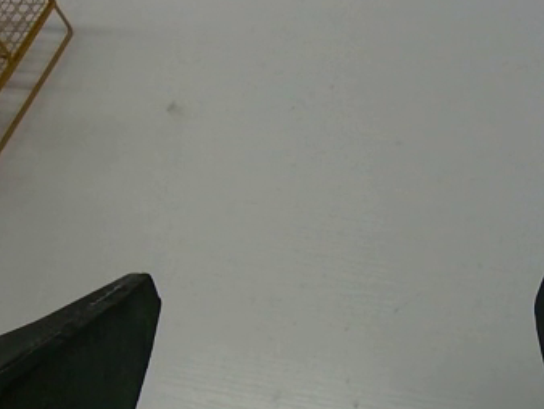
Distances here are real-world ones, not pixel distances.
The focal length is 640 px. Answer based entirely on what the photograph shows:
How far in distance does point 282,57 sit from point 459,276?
0.859 feet

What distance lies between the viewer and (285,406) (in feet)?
1.349

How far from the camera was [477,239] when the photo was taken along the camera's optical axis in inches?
17.27

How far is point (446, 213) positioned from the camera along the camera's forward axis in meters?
0.455

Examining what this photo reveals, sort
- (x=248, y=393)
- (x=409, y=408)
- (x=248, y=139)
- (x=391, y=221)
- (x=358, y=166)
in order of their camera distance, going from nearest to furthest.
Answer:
(x=409, y=408)
(x=248, y=393)
(x=391, y=221)
(x=358, y=166)
(x=248, y=139)

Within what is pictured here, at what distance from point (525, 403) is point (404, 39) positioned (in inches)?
12.74

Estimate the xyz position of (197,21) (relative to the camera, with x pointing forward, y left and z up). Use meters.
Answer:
(0.623, 0.071, 0.177)

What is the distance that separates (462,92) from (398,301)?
0.191m

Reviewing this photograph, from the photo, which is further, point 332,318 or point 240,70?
point 240,70

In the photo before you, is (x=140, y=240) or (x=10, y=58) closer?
(x=140, y=240)

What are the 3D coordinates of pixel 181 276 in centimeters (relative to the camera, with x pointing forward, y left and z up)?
(48.0, 6.6, -5.3)

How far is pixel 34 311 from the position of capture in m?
0.492

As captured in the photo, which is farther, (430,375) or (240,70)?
(240,70)

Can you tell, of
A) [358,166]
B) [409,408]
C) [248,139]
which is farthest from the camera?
[248,139]

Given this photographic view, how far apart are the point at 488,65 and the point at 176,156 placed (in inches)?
10.75

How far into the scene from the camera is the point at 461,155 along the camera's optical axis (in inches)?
18.81

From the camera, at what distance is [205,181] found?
0.520 metres

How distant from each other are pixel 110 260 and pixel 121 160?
94 mm

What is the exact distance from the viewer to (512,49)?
0.520m

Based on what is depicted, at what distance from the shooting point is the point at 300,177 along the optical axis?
501mm

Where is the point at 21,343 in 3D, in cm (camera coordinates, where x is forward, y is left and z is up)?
(10.4, 3.9, -2.2)

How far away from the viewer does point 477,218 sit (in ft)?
1.466

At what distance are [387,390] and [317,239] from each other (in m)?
0.122
